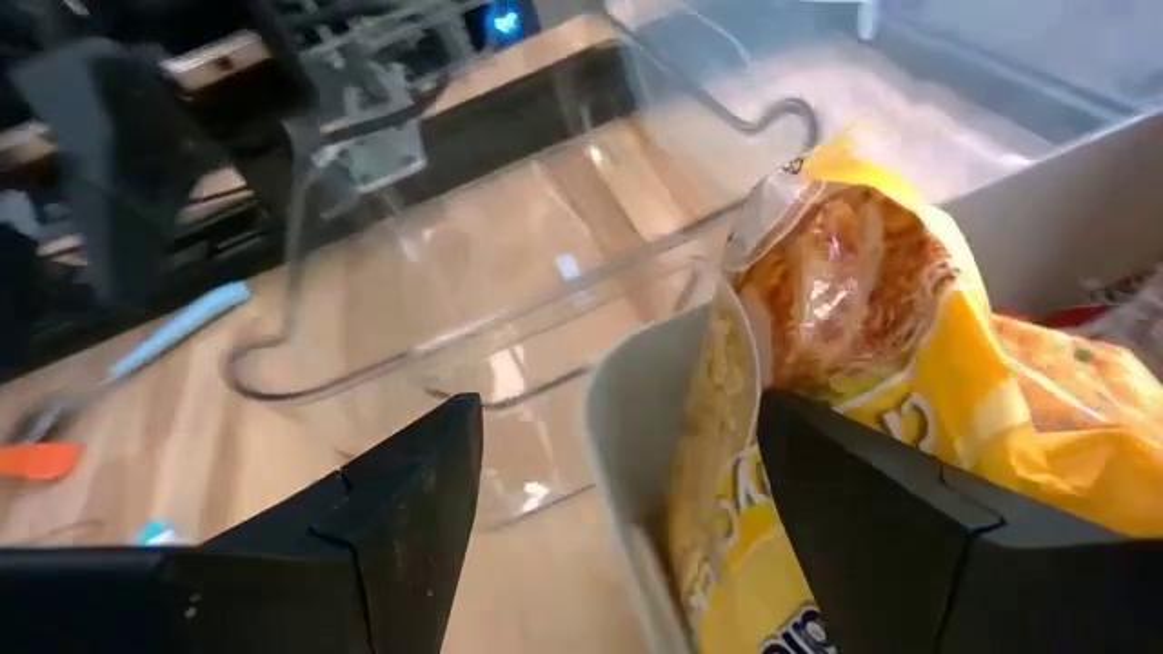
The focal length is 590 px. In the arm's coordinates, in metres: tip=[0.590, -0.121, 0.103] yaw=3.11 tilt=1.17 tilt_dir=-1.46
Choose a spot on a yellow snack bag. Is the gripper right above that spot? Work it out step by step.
Yellow snack bag: pixel (873, 346)
Spot straight below the gripper: (684, 527)
Offset right in the picture ~ 0.042 m
Offset up in the picture ~ 0.000 m
Picture right, in the arm's axes = (cos(yaw), sin(yaw)) = (cos(3.11), sin(3.11)) = (-1.000, 0.032)
Picture up, in the arm's axes = (-sin(yaw), cos(yaw)) = (-0.032, -1.000)
Move = offset right * picture right + offset up * picture up = 0.042 * (-1.000, 0.032) + 0.000 * (-0.032, -1.000) = (-0.042, 0.001) m
Goal = tip + move = (0.590, -0.121) + (-0.042, 0.001) = (0.548, -0.120) m
Length of the move = sqrt((-0.042)**2 + 0.001**2) = 0.042 m
Lined up (within 0.02 m)? 0.042 >= 0.02, so no
